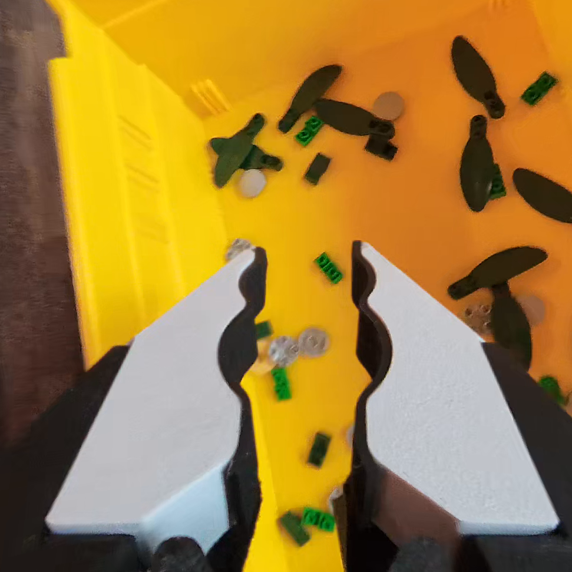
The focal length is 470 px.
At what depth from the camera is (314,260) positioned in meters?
0.248

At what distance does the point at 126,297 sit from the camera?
0.186 m

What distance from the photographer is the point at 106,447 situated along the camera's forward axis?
75 millimetres

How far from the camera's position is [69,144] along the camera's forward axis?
0.182 meters

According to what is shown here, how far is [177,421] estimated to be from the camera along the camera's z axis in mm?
79

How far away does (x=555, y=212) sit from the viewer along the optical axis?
0.211 m

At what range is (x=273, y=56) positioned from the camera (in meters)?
0.247

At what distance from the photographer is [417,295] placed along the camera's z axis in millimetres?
107

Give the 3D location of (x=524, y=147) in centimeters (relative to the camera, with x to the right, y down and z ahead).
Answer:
(11.5, -6.6, 22.1)

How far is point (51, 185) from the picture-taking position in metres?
1.255
